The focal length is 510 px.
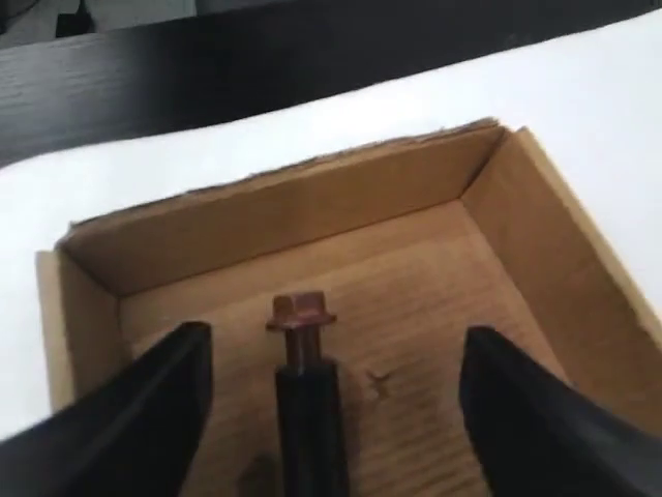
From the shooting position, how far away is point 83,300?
14.3 cm

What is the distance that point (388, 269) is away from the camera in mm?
190

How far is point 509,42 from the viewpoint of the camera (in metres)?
0.267

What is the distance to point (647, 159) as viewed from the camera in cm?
23.6

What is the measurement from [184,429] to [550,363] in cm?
14.5

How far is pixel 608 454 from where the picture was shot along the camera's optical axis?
6.8 centimetres

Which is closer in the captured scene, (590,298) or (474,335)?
(474,335)

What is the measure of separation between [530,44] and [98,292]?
237 millimetres

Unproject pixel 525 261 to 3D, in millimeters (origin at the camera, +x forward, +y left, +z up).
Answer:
(184, -70, -13)

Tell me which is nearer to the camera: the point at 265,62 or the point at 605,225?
the point at 605,225

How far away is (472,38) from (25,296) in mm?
231

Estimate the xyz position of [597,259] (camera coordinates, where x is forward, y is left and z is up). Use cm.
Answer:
(15.7, -8.1, -1.0)

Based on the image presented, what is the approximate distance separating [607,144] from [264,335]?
18.0cm

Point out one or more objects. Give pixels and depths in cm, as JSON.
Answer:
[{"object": "cardboard box", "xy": [311, 207], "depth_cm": 17.4}]

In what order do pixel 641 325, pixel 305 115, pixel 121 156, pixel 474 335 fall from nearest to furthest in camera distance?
pixel 474 335 < pixel 641 325 < pixel 121 156 < pixel 305 115

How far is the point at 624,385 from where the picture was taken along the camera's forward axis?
0.517ft

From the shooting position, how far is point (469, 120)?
0.770ft

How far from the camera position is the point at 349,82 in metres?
0.239
